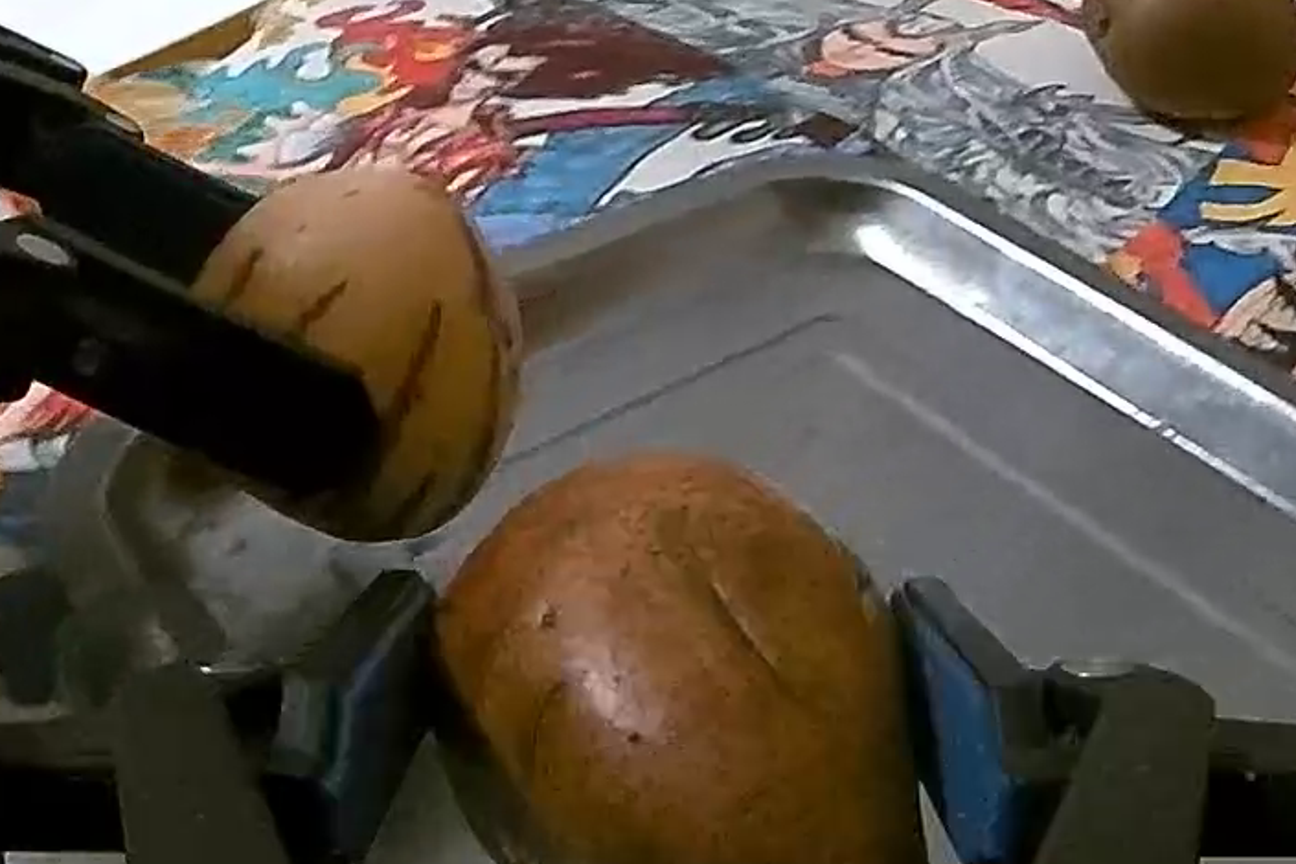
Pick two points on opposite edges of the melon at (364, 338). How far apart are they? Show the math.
True size ~ 5.4 cm
Edges: (316, 174), (422, 535)
Size in pixels = sqrt((422 - 316)**2 + (535 - 174)**2) = 376 px
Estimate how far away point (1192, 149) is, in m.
0.36
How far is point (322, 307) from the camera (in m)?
0.18
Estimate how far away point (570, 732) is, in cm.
11.3
